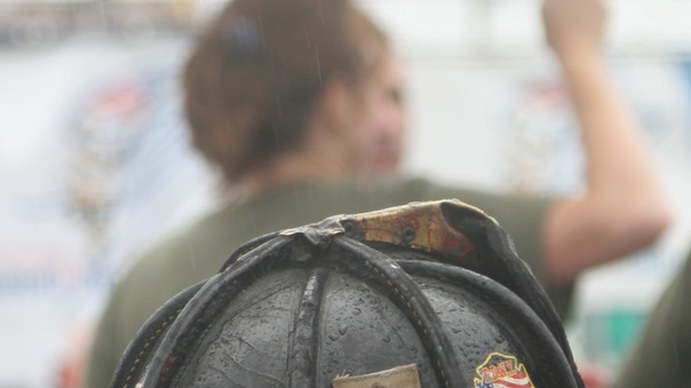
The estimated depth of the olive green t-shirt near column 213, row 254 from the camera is 2.12 metres.
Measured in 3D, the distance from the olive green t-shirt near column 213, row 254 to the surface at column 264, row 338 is 0.90 metres.
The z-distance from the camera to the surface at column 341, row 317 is 1.23 metres.
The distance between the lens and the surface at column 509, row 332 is 1.27 metres.
